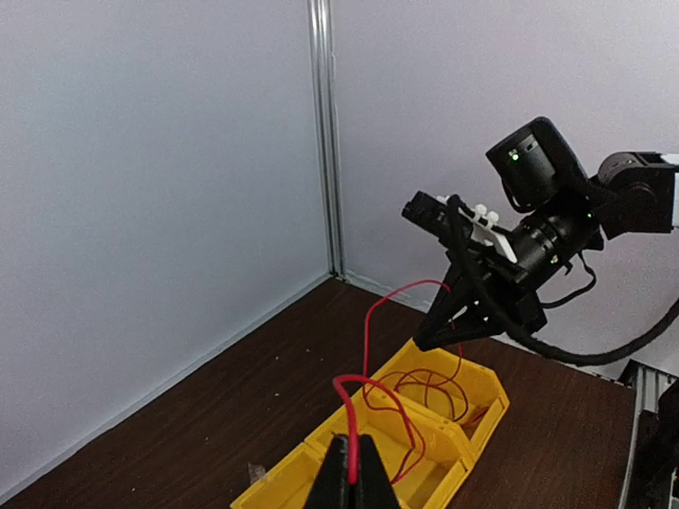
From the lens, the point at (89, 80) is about 35.1 cm away.
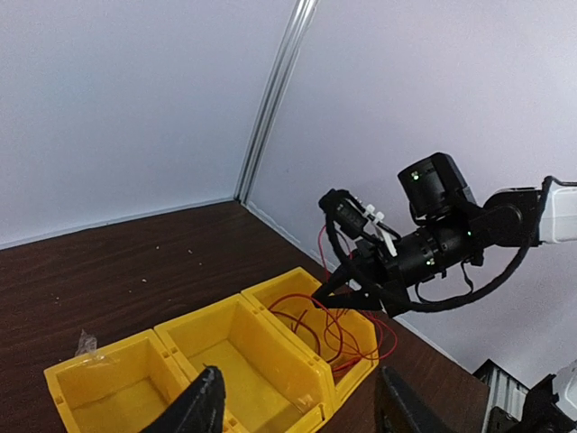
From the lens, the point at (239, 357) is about 35.9 cm away.
